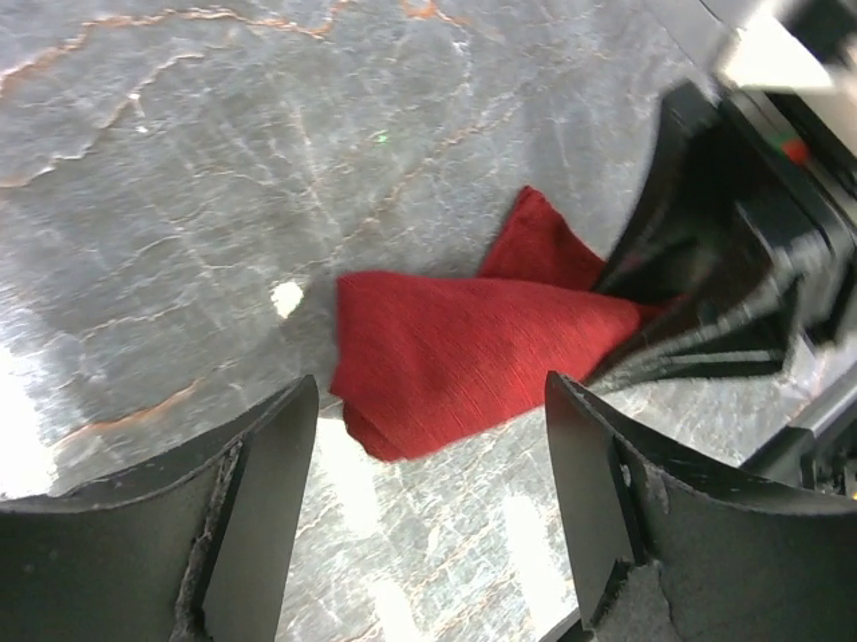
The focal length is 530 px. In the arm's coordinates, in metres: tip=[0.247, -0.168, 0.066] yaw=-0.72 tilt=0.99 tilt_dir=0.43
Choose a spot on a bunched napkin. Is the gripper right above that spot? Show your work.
Bunched napkin: at (469, 341)
Going straight down, the gripper lands at: (389, 379)
Gap right in the picture ~ 0.024 m
Gap up in the picture ~ 0.012 m
Picture right, in the arm's axes = (cos(yaw), sin(yaw)) = (cos(-0.72), sin(-0.72)) = (0.752, -0.659)
Picture up, in the arm's axes = (-sin(yaw), cos(yaw)) = (0.659, 0.752)
Move = gap right * picture right + gap up * picture up = 0.024 * (0.752, -0.659) + 0.012 * (0.659, 0.752) = (0.026, -0.007) m
New position = tip + move = (0.247, -0.168) + (0.026, -0.007) = (0.273, -0.175) m
Distance to move = sqrt(0.026**2 + (-0.007)**2) = 0.027 m
Lined up (within 0.02 m)? 0.027 >= 0.02, so no
